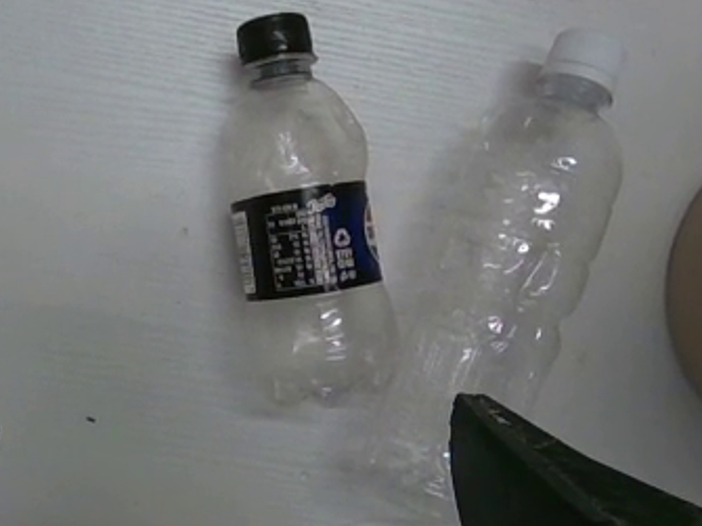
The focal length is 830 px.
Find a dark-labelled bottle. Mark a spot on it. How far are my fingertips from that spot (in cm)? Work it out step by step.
Where the fingertips would meet: pixel (216, 410), depth ≈ 14.9 cm
Dark-labelled bottle: pixel (304, 248), depth ≈ 31.4 cm
Forward = object depth − fingertip depth = 31.4 − 14.9 = 16.5 cm
Right of the fingertips ≈ 2.8 cm
Down from the fingertips ≈ -4.3 cm
Straight-line distance = √(forward² + right² + down²) = √(16.5² + 2.8² + (-4.3)²) = 17.3 cm
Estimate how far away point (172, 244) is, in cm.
36.7
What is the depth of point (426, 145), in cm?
37.3
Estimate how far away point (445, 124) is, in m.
0.373
